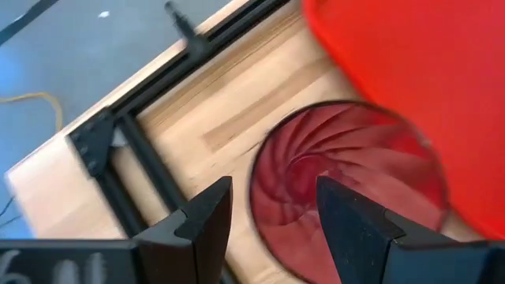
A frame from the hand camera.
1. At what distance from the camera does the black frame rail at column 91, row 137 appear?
about 29.2 centimetres
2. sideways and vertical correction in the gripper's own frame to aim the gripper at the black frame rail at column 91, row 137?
left: 19.8 centimetres, down: 3.7 centimetres
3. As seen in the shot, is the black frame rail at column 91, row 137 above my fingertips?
yes
